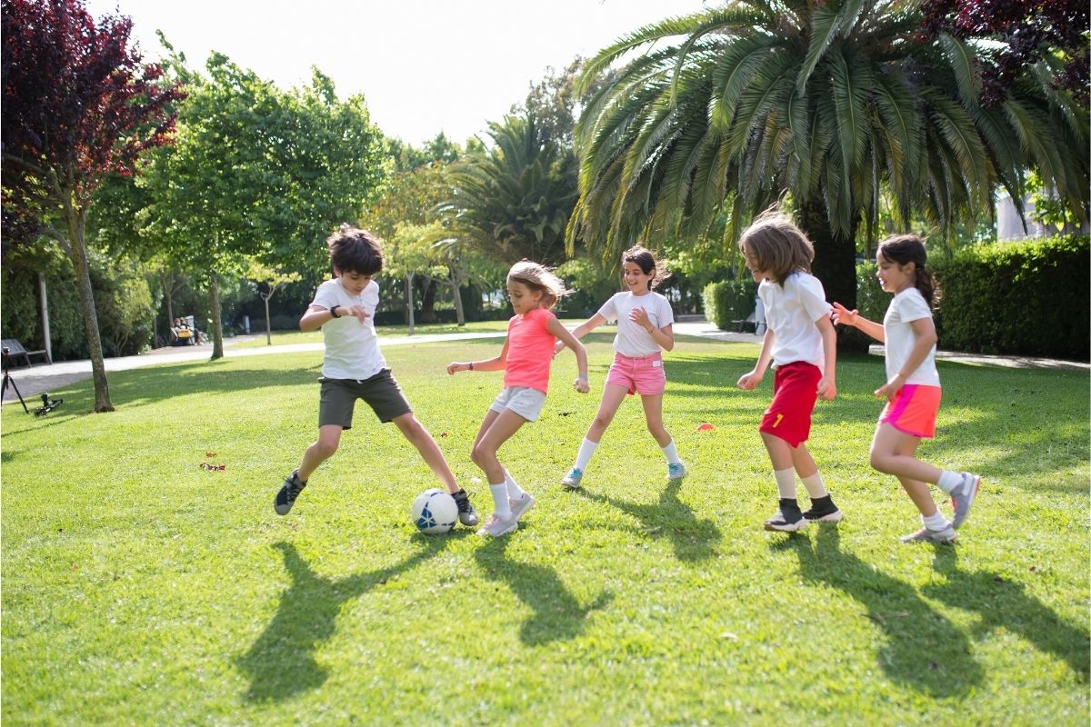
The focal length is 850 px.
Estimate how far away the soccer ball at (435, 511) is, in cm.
478.5
